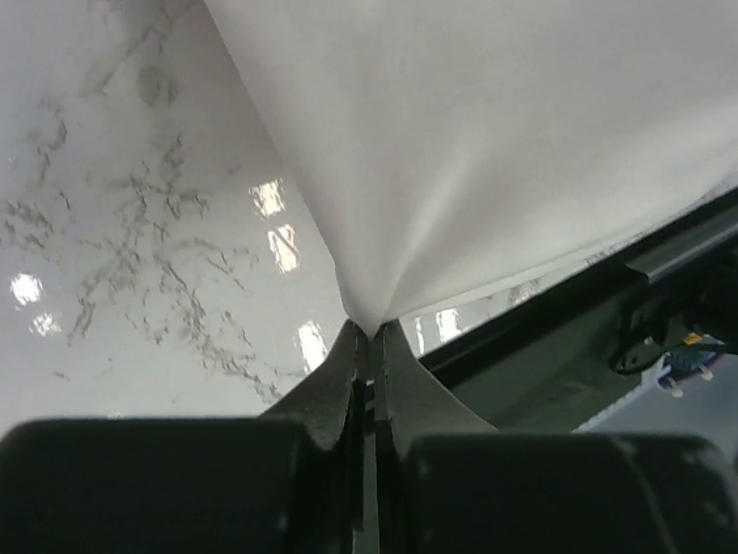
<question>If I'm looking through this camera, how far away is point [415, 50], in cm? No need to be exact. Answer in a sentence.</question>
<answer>In camera coordinates, point [415, 50] has a depth of 16cm.</answer>
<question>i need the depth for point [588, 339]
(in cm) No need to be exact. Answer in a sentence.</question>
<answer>The z-distance from the camera to point [588, 339] is 36cm.</answer>
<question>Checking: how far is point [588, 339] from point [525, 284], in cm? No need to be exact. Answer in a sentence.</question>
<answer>The direct distance between point [588, 339] and point [525, 284] works out to 9cm.</answer>
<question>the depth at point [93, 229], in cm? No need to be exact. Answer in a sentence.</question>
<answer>From the lens, point [93, 229] is about 18cm away.</answer>
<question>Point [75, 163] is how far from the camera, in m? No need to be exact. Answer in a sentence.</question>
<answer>Point [75, 163] has a depth from the camera of 0.16m.</answer>
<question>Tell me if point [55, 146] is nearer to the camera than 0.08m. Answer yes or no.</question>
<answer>no</answer>
